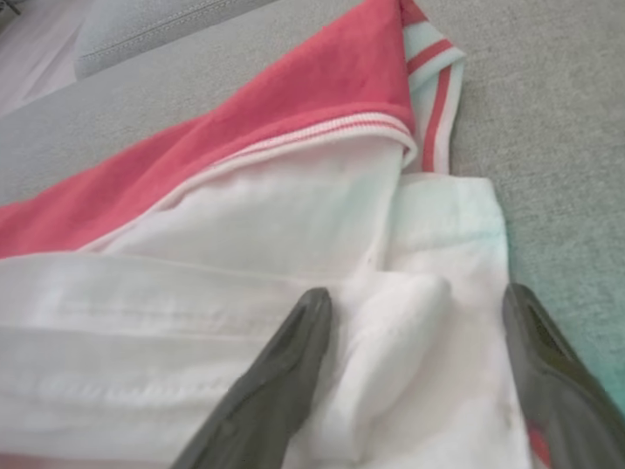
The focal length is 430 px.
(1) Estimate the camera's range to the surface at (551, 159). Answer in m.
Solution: Approx. 0.107 m
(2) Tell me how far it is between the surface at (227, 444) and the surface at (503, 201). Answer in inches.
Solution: Approx. 3.3 in
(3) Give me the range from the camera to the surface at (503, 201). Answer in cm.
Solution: Approx. 10.7 cm
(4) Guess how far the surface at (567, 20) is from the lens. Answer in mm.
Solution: Approx. 139 mm
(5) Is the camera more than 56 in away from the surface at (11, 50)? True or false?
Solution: True
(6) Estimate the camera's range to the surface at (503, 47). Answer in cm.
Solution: Approx. 14.3 cm
